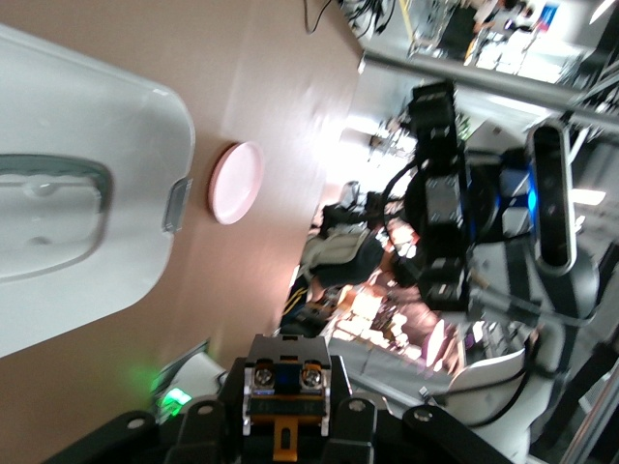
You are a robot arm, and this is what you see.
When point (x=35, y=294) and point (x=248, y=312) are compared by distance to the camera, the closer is point (x=35, y=294).
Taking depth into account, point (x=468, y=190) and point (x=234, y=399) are 26 centimeters apart.
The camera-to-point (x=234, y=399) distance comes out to 13 centimeters.
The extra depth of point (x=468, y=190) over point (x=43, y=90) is 6 centimeters.
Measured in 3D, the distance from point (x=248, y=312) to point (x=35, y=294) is 95 centimeters.
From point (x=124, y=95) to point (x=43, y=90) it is 7 centimeters.
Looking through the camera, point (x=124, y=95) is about 31 centimeters away.
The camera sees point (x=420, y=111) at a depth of 29 centimeters.
